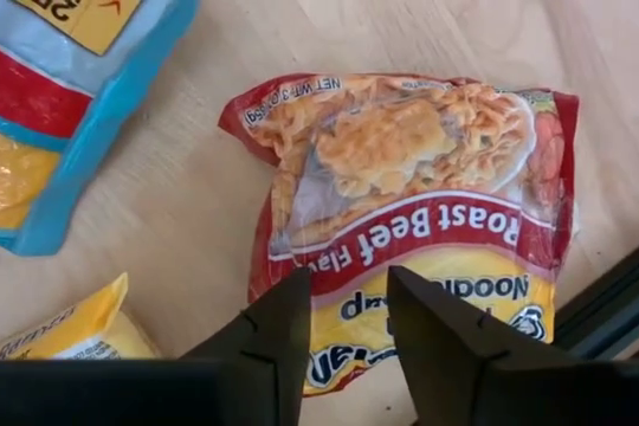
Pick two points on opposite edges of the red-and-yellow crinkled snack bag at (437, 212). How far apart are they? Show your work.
True size ≈ 10.8 cm
Edge pixels: (254, 243), (573, 190)
Size in the image = √((573 − 254)² + (243 − 190)²) = 323 px
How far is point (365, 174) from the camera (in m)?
0.107
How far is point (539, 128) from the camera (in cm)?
12.0
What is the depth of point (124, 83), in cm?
10.8
